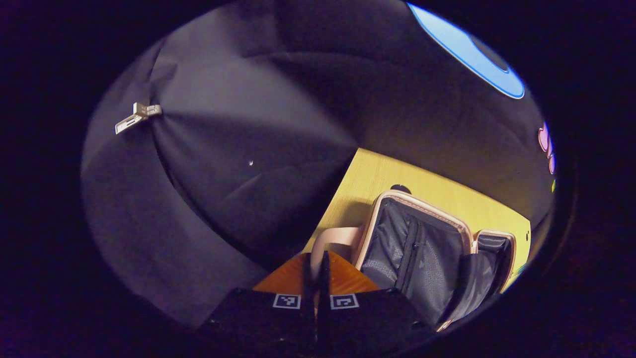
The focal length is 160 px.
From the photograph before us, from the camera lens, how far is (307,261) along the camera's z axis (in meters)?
0.12

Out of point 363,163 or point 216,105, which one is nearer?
point 216,105

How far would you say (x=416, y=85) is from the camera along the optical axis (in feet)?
0.60

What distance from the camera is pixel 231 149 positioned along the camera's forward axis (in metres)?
0.33

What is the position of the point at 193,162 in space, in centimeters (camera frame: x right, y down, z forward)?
(-28.7, -5.0, 28.3)

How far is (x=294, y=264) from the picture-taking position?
0.11 meters

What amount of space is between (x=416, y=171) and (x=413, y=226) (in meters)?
0.23

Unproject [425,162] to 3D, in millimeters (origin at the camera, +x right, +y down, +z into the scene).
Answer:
(288, -58, 351)

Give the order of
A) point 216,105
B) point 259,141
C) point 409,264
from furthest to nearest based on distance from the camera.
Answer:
point 259,141 > point 216,105 > point 409,264

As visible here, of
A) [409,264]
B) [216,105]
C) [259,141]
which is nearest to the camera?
[409,264]

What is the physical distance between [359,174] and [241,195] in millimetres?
325

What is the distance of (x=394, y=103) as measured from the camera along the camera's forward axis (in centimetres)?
24.2

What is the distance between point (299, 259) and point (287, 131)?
1.024 ft

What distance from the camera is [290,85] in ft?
0.90

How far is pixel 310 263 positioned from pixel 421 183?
1.198 feet

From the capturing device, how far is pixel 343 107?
30.4cm

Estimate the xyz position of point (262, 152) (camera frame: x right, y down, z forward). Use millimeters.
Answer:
(-135, -81, 369)

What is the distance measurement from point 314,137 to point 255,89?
0.19m

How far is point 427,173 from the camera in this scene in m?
0.37

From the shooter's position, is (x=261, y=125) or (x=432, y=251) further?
(x=261, y=125)

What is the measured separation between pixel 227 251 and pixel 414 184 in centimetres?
57.8

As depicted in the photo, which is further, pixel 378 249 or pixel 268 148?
pixel 268 148

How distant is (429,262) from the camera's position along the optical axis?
6.83 inches
